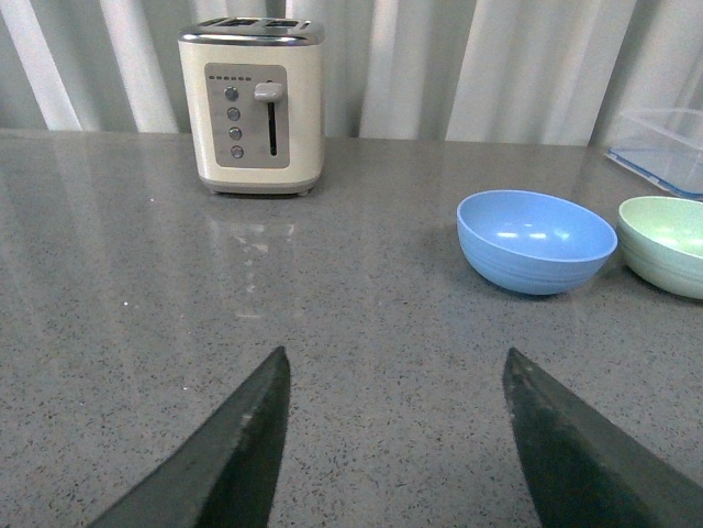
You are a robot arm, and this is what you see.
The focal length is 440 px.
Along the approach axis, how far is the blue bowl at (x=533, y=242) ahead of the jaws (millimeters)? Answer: Approximately 303 millimeters.
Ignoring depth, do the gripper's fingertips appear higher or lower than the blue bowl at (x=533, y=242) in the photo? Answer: Lower.
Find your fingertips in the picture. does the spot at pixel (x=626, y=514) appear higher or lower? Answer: Lower.
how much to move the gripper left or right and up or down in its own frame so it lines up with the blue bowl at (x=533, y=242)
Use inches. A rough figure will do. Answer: 7 inches right / 5 inches down.
